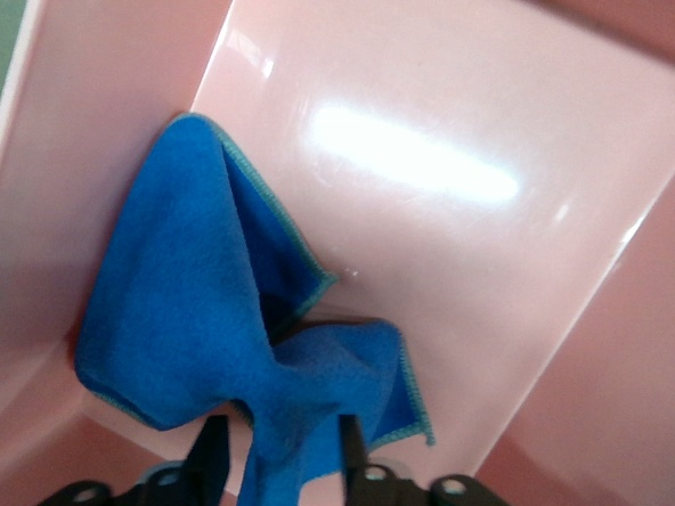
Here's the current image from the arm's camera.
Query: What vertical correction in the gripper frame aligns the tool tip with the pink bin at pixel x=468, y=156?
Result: up 11.0 cm
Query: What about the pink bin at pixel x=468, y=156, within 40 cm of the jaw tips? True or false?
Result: true
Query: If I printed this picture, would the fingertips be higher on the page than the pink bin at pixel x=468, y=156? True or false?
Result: false
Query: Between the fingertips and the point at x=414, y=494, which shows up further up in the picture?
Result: the fingertips
